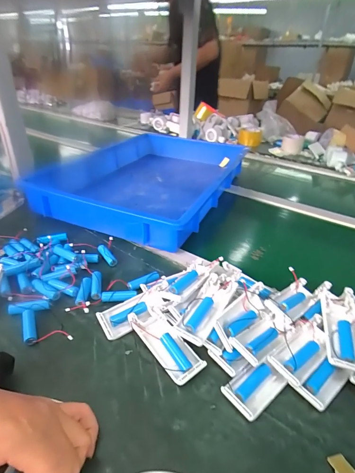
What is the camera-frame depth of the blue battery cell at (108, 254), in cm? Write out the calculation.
Edge pixels: (99, 245), (115, 265)
True span across the line of sight ≈ 4.5 cm
Span in pixels = √((115 − 99)² + (265 − 245)²) = 26 px
Focal length ≈ 280 px
Distance = focal length × true span / span in pixels = 280 × 4.5 / 26 = 48.5 cm
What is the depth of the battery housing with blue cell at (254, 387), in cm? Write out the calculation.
Edge pixels: (234, 407), (275, 369)
True span across the line of sight ≈ 5.9 cm
Span in pixels = √((275 − 234)² + (407 − 369)²) = 56 px
Distance = focal length × true span / span in pixels = 280 × 5.9 / 56 = 29.5 cm
